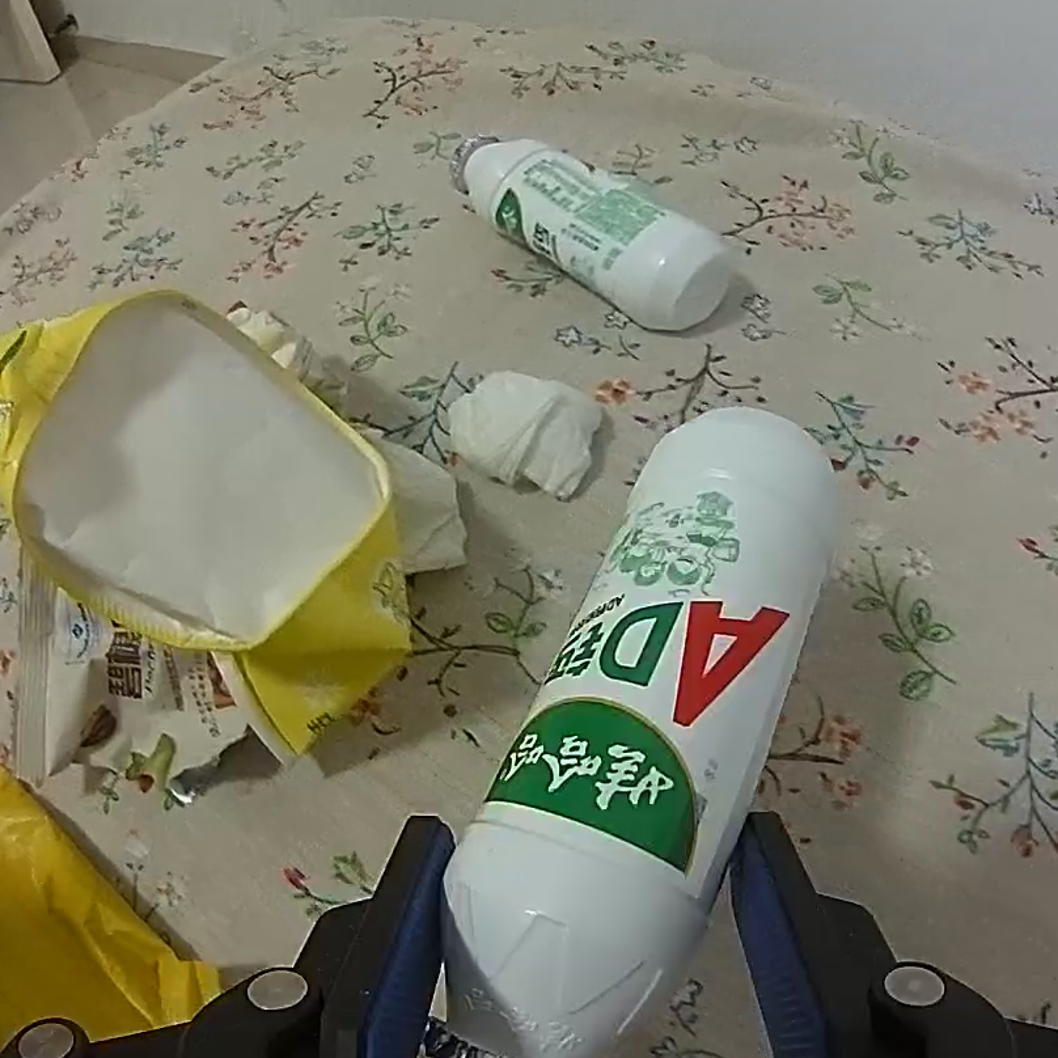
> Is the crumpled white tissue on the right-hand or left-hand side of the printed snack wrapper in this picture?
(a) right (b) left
(a)
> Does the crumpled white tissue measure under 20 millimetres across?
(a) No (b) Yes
(a)
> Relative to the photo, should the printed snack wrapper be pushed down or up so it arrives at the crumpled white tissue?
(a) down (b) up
(b)
